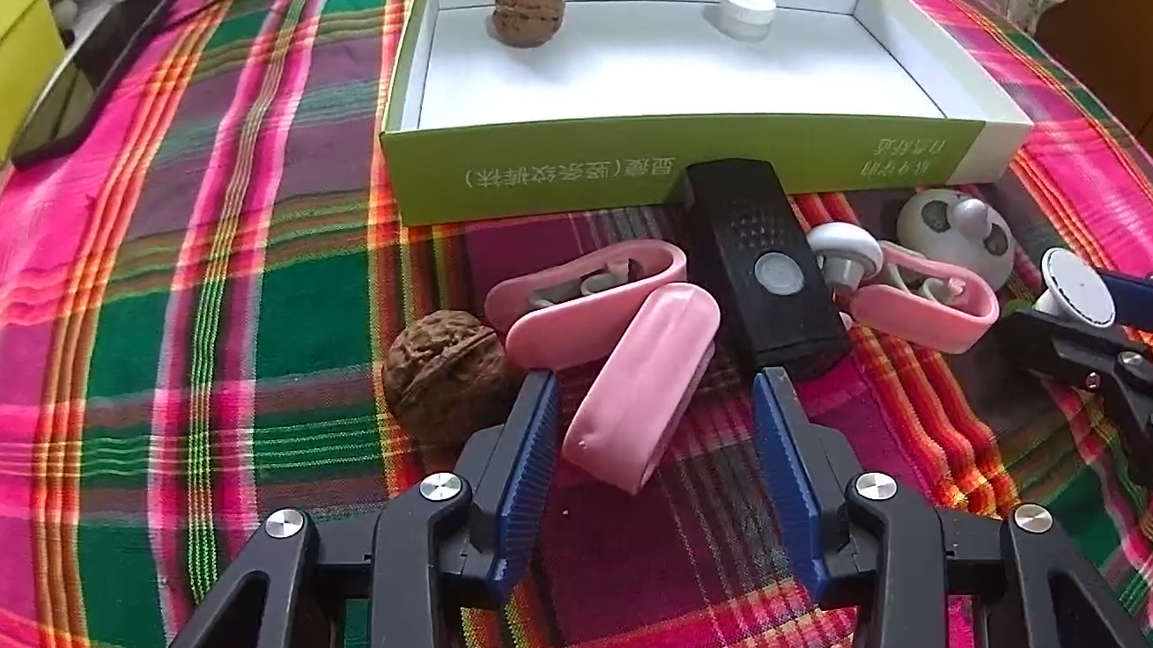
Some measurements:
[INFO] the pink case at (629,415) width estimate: 1.9cm
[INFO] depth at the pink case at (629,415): 10.6cm
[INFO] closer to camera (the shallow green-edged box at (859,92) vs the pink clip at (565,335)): The pink clip
